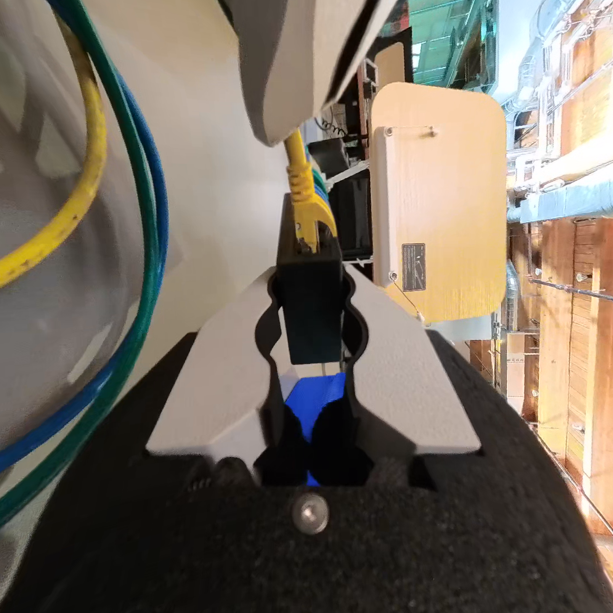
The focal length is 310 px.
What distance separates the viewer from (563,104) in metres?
4.05

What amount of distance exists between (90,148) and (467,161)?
1.634ft

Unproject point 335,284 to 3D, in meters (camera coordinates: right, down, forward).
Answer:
(0.011, -0.008, 0.114)

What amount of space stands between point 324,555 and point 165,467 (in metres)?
0.03

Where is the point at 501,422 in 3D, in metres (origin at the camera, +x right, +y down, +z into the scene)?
(0.043, 0.026, 0.067)

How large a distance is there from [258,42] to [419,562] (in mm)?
96

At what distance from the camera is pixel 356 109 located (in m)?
2.18

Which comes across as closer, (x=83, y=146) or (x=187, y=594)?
(x=187, y=594)

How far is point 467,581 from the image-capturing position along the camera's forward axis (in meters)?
0.04

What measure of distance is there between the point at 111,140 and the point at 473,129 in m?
0.50

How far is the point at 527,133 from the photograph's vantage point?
472.7 cm

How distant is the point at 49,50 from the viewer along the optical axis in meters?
0.12

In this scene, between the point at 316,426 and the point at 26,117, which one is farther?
the point at 316,426

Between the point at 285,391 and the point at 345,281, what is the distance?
0.28m

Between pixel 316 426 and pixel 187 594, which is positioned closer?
pixel 187 594

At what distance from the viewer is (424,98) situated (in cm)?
42.6

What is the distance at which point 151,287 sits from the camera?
0.458 ft

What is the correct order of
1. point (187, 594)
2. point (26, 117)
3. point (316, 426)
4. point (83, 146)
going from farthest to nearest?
point (316, 426)
point (83, 146)
point (26, 117)
point (187, 594)

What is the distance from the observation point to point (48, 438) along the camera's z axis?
0.11m

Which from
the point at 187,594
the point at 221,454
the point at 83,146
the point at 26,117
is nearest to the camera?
the point at 187,594

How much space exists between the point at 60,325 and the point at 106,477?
9.0 cm

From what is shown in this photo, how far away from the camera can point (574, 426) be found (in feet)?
14.81

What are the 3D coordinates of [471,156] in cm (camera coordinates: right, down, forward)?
(25.4, -22.9, 45.6)
